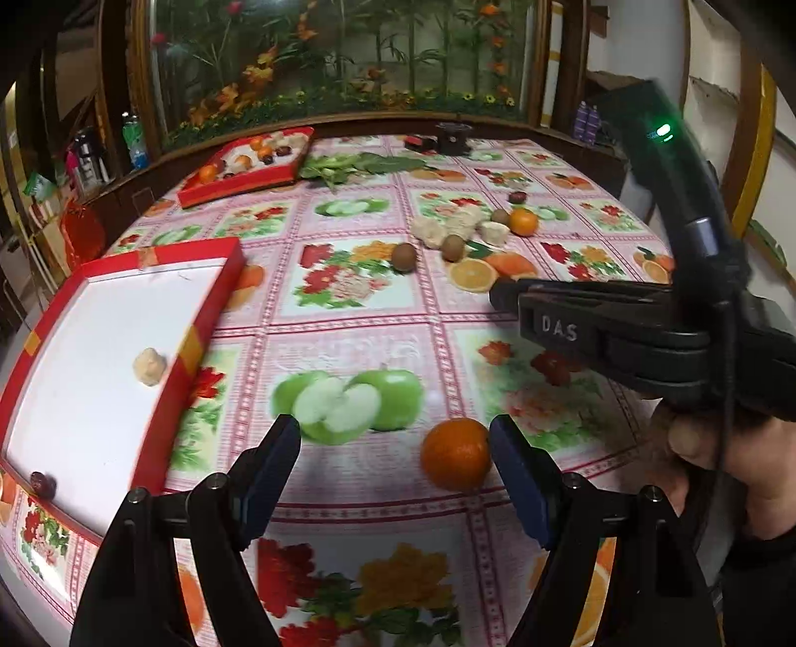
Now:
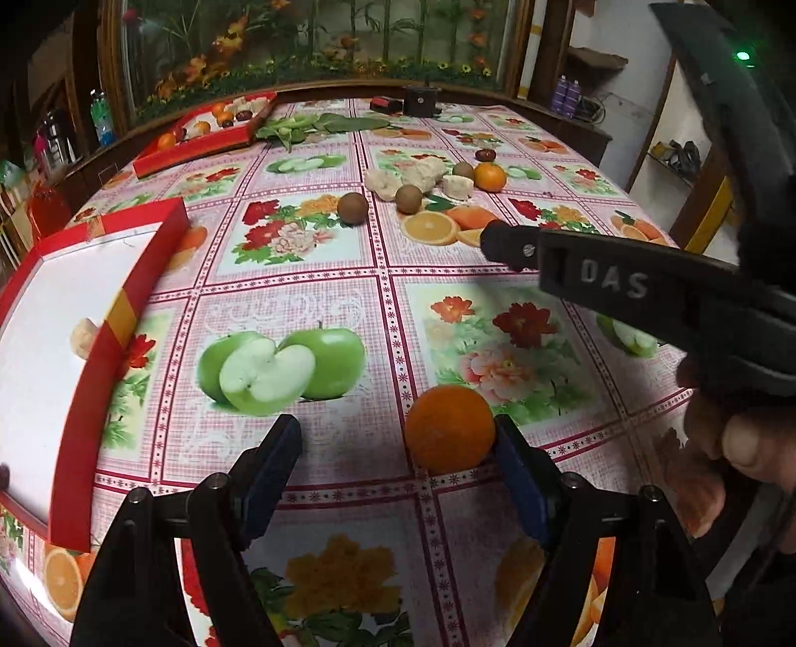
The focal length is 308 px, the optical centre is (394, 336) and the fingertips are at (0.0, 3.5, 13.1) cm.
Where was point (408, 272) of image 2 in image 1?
[457, 319]
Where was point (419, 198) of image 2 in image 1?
[462, 246]
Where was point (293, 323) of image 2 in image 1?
[359, 364]
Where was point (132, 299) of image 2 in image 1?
[199, 334]
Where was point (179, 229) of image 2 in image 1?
[238, 268]
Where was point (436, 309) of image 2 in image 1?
[482, 353]
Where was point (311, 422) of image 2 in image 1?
[380, 450]
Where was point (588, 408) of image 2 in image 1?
[610, 436]
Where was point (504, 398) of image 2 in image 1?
[539, 429]
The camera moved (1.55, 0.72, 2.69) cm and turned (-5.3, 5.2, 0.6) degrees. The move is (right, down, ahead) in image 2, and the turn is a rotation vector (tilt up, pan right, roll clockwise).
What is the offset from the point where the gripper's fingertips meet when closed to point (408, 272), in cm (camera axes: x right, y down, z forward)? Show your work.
In image 1: (457, 319)
Lens distortion: too large to triangulate
Estimated depth ~ 18.6 cm
Right of the camera = (x - centre x) * depth / focal length = (408 - 394) * 18.6 / 308 = 0.8 cm
Down from the camera = (y - centre y) * depth / focal length = (272 - 336) * 18.6 / 308 = -3.9 cm
Offset = (right, down, depth) - fingertips = (0.8, -3.9, 18.6) - (0.0, 3.5, 13.1) = (0.8, -7.4, 5.5) cm
Between the fingers? no
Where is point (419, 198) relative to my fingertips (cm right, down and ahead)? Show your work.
In image 1: (462, 246)
Lens distortion: too large to triangulate
Estimated depth ~ 21.9 cm
Right of the camera ~ 1.9 cm
Down from the camera ~ -10.7 cm
Offset = (right, down, depth) - fingertips = (1.9, -10.7, 21.9) - (0.0, 3.5, 13.1) = (1.9, -14.2, 8.8) cm
Between the fingers? no
